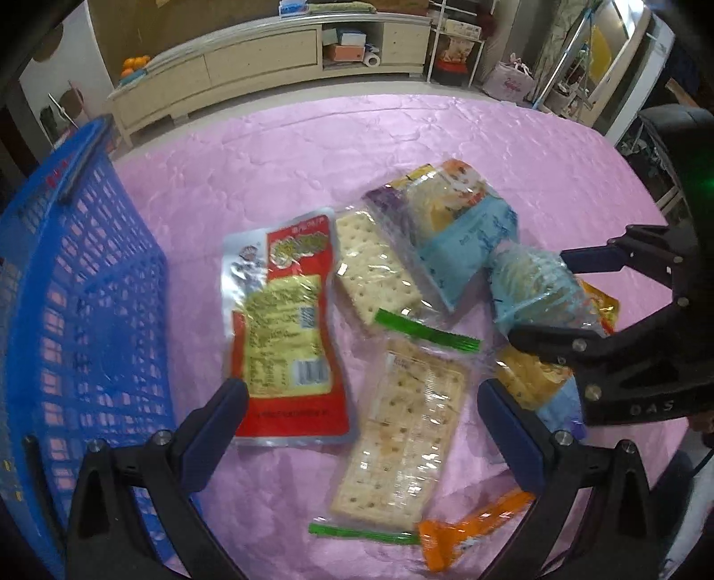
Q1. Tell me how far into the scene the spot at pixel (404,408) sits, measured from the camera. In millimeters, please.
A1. 144 millimeters

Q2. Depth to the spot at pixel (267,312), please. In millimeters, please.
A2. 168 millimeters

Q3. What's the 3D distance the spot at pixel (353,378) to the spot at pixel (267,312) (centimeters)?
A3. 6.8 centimeters

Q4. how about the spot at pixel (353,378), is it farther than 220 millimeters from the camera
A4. No

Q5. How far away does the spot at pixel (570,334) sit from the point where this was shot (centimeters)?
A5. 10.2 centimeters

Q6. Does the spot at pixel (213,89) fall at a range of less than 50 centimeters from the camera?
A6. No

